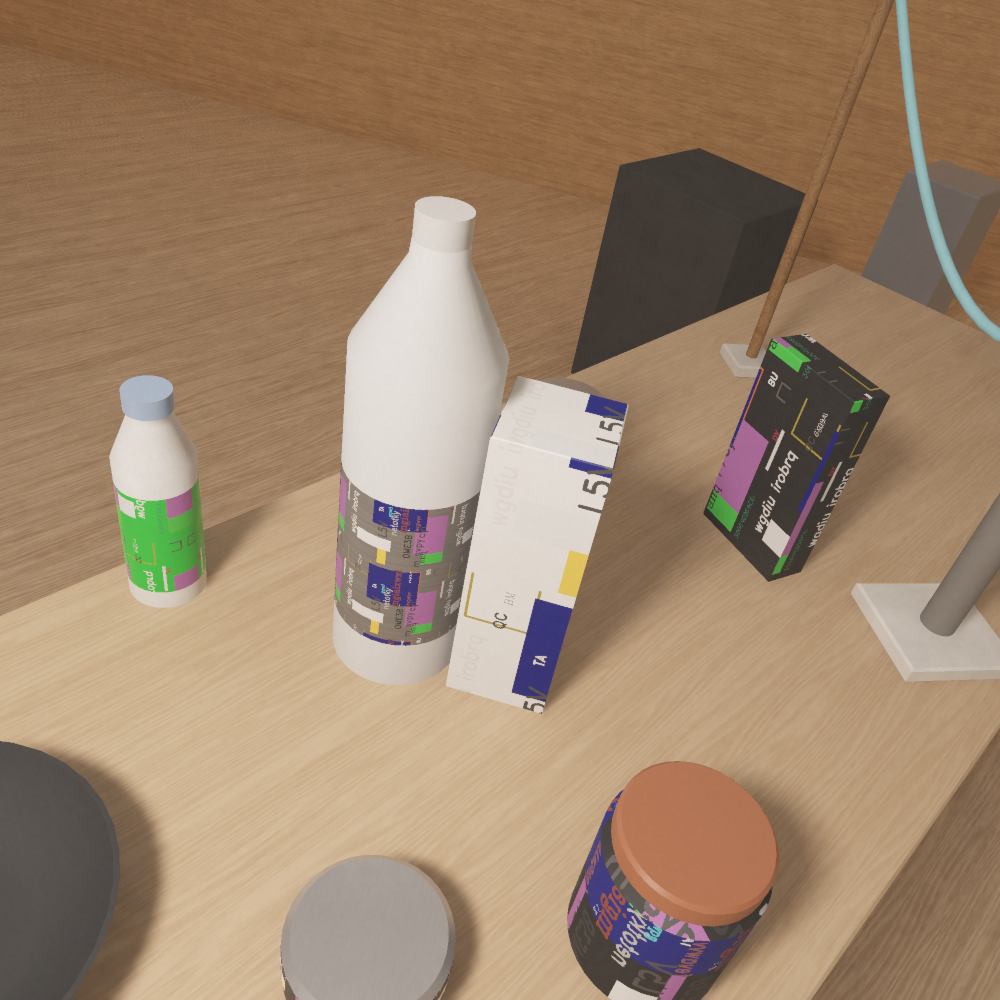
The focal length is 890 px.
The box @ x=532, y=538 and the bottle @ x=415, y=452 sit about 0.085 m from each other.
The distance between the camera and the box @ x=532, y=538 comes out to 0.506 m.
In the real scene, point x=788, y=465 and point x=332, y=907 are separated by 0.456 m, point to point.
